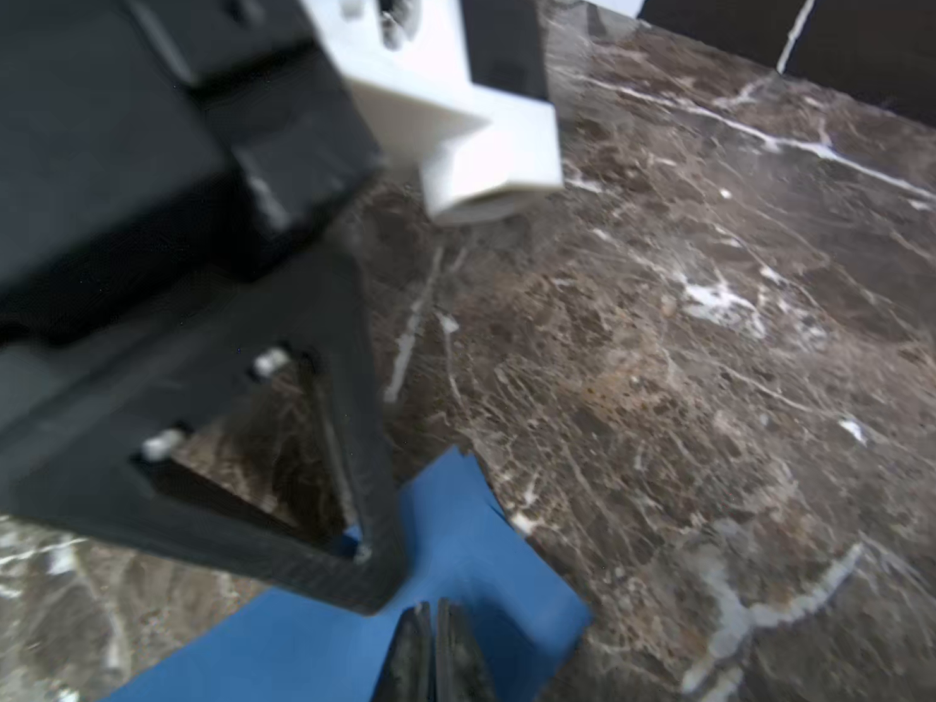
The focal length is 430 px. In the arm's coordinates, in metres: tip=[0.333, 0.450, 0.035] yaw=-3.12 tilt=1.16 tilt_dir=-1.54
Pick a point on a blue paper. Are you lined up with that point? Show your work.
Blue paper: at (275, 680)
Going straight down, the gripper lands at: (430, 640)
Error right in the image ≈ -0.037 m
Error up in the image ≈ -0.009 m
Image right, in the arm's axes = (cos(yaw), sin(yaw)) = (cos(-3.12), sin(-3.12)) = (-1.000, -0.022)
Image up, in the arm's axes = (-sin(yaw), cos(yaw)) = (0.022, -1.000)
Move = error right × image right + error up × image up = -0.037 × (-1.000, -0.022) + (-0.009) × (0.022, -1.000) = (0.037, 0.010) m
New position = tip + move = (0.333, 0.450) + (0.037, 0.010) = (0.370, 0.460) m
Length of the move = √(0.037² + 0.010²) = 0.038 m
Lined up (within 0.02 m)? 0.038 ≥ 0.02, so no
